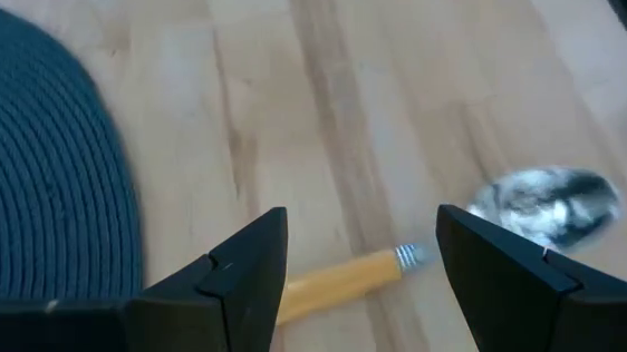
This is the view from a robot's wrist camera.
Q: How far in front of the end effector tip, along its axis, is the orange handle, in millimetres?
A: 17 millimetres
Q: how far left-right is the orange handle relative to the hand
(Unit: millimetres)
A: left by 7 millimetres
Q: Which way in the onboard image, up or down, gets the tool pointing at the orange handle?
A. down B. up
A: A
